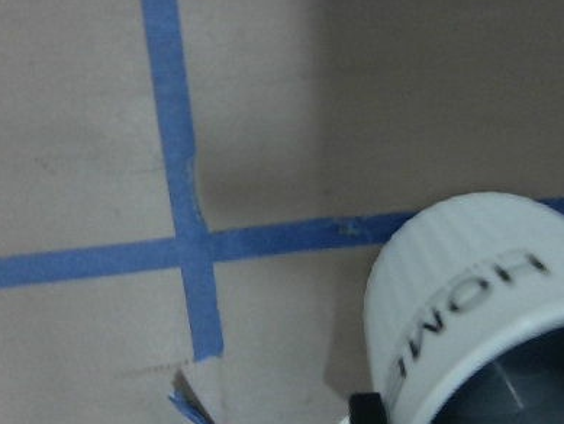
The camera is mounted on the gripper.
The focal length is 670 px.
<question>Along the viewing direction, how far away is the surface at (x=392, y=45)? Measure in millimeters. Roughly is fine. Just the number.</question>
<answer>195</answer>
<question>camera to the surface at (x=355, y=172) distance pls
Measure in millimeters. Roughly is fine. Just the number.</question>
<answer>206</answer>
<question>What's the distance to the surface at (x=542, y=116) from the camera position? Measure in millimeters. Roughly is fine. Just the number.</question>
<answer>202</answer>
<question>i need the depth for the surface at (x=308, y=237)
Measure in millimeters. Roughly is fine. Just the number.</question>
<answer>212</answer>
